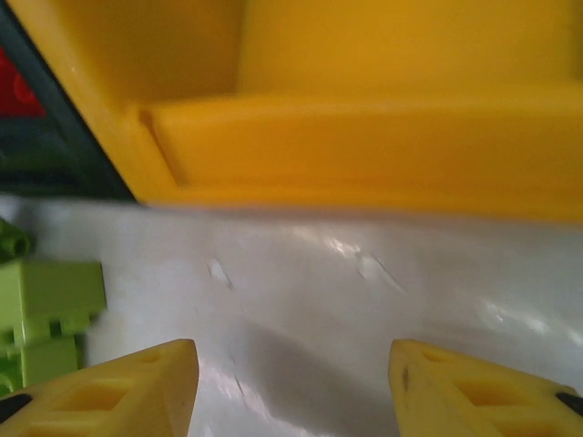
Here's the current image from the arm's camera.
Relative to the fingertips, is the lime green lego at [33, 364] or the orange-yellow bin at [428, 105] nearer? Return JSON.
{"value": "orange-yellow bin"}
